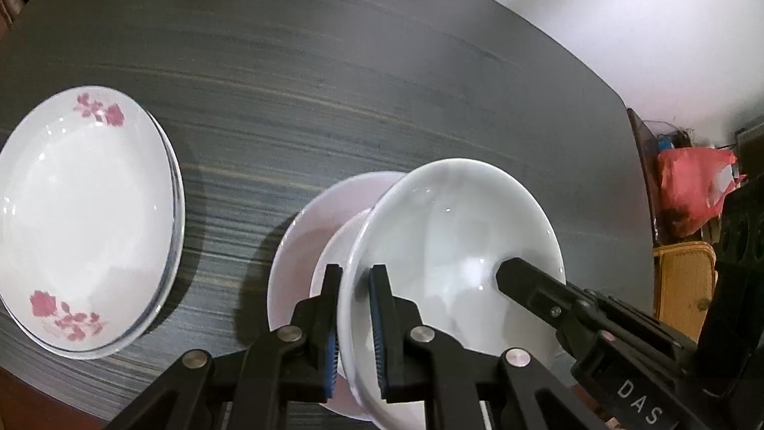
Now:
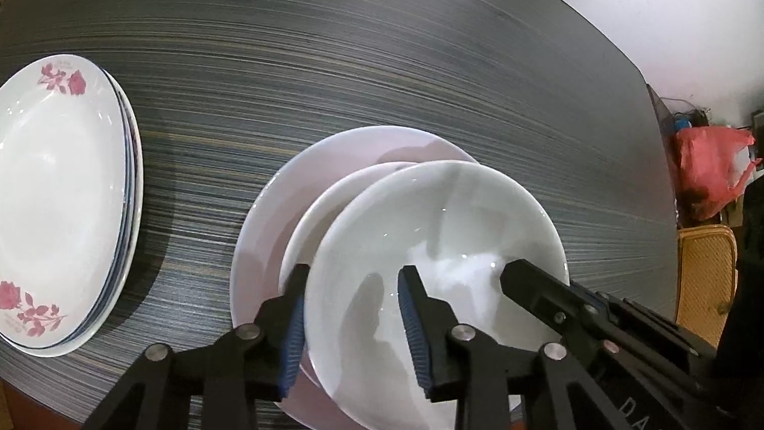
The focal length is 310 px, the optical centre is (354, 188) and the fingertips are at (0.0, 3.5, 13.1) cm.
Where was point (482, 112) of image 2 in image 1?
[464, 149]
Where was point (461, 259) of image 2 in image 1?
[462, 260]
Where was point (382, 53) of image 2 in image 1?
[381, 98]
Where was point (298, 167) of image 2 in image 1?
[320, 202]
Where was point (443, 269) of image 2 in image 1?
[445, 270]
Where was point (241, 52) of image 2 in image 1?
[261, 94]
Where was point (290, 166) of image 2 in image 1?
[313, 202]
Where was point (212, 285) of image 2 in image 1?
[240, 296]
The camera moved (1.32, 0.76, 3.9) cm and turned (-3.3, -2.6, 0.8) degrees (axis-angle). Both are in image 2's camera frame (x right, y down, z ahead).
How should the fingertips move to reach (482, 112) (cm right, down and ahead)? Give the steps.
Same point in image 1: (464, 149)
Lens distortion: too large to triangulate
Estimated depth ≈ 24.3 cm
Right of the camera ≈ 11.0 cm
Down from the camera ≈ -6.5 cm
Offset = (right, down, depth) - fingertips = (11.0, -6.5, 24.3) - (0.0, 3.5, 13.1) = (11.0, -10.0, 11.2) cm
Between the fingers? no
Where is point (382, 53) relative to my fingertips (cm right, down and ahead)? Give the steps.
Same point in image 1: (381, 98)
Lens distortion: too large to triangulate
Estimated depth ≈ 22.6 cm
Right of the camera ≈ 2.2 cm
Down from the camera ≈ -10.5 cm
Offset = (right, down, depth) - fingertips = (2.2, -10.5, 22.6) - (0.0, 3.5, 13.1) = (2.2, -14.0, 9.5) cm
Between the fingers? no
